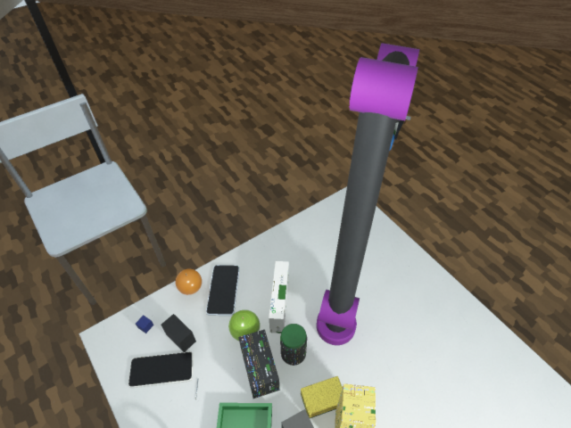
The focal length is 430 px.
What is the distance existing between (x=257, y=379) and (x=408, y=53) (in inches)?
32.29

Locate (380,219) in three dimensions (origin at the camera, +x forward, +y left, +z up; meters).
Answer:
(1.407, -0.310, -0.019)

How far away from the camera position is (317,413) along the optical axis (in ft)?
3.32

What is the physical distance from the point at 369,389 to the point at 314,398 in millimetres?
197

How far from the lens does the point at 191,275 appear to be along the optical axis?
120.5 cm

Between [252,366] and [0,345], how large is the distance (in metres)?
1.66

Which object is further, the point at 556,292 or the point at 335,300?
the point at 556,292

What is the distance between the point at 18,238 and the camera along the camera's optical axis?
2484mm

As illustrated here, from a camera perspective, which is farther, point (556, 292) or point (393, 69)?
point (556, 292)

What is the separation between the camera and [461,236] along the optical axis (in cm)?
246.0

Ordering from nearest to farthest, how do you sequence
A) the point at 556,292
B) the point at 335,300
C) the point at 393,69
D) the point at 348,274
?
the point at 393,69
the point at 348,274
the point at 335,300
the point at 556,292

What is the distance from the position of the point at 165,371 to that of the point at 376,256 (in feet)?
2.20

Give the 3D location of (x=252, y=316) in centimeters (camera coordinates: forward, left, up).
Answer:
(112.4, 8.4, -26.4)

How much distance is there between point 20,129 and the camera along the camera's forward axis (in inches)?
72.72

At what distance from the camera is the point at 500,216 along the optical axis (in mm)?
2553

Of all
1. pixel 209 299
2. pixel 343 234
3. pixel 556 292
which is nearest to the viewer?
pixel 343 234

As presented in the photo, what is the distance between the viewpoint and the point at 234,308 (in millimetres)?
1205

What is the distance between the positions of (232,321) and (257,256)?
25.7 cm

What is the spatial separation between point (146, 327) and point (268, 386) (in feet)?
1.20

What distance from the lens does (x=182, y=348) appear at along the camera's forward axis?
1114 millimetres

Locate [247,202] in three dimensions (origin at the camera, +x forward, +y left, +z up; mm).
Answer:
(2636, 228, 67)

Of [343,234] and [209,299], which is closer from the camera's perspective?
[343,234]

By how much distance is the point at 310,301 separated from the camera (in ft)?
4.01
